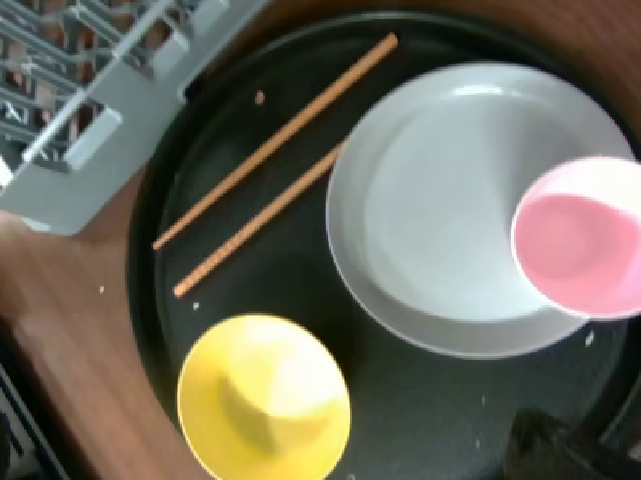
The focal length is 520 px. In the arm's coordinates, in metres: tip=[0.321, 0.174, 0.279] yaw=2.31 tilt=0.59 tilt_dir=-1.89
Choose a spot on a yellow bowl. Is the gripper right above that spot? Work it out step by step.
Yellow bowl: pixel (264, 410)
Going straight down, the gripper lands at: (381, 324)
Gap right in the picture ~ -0.087 m
Gap up in the picture ~ -0.068 m
Picture right, in the arm's axes = (cos(yaw), sin(yaw)) = (cos(2.31), sin(2.31)) = (-0.674, 0.739)
Picture up, in the arm's axes = (-sin(yaw), cos(yaw)) = (-0.739, -0.674)
Move = gap right * picture right + gap up * picture up = -0.087 * (-0.674, 0.739) + (-0.068) * (-0.739, -0.674) = (0.109, -0.018) m
Goal = tip + move = (0.321, 0.174) + (0.109, -0.018) = (0.430, 0.156) m
Length of the move = sqrt(0.109**2 + (-0.018)**2) = 0.110 m
Lined up (within 0.02 m)? 0.110 >= 0.02, so no
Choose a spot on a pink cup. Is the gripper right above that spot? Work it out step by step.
Pink cup: pixel (603, 225)
Going straight down, the gripper lands at: (381, 324)
Gap right in the picture ~ 0.120 m
Gap up in the picture ~ 0.059 m
Picture right, in the arm's axes = (cos(yaw), sin(yaw)) = (cos(2.31), sin(2.31)) = (-0.674, 0.739)
Picture up, in the arm's axes = (-sin(yaw), cos(yaw)) = (-0.739, -0.674)
Move = gap right * picture right + gap up * picture up = 0.120 * (-0.674, 0.739) + 0.059 * (-0.739, -0.674) = (-0.124, 0.049) m
Goal = tip + move = (0.321, 0.174) + (-0.124, 0.049) = (0.197, 0.223) m
Length of the move = sqrt((-0.124)**2 + 0.049**2) = 0.133 m
Lined up (within 0.02 m)? 0.133 >= 0.02, so no
